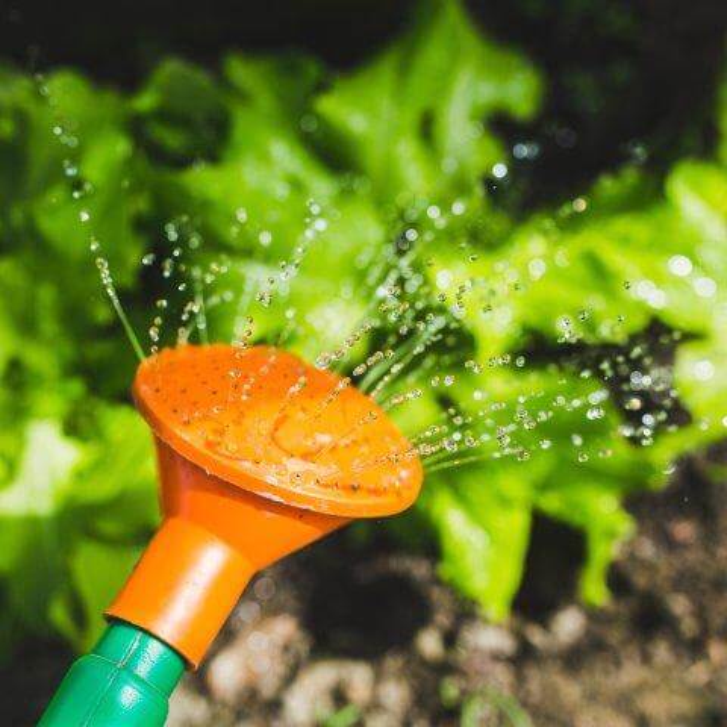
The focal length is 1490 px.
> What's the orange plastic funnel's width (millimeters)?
About 95 mm.
